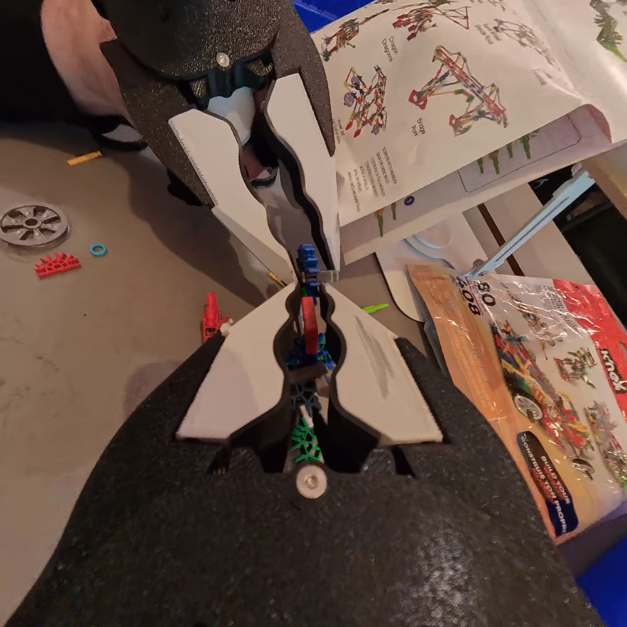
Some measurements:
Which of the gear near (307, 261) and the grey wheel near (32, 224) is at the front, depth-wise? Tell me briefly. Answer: Closer: the gear
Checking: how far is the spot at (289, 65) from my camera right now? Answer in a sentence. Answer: It's 12.9 centimetres away.
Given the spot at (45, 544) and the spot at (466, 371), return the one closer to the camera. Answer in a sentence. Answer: The spot at (45, 544) is closer.
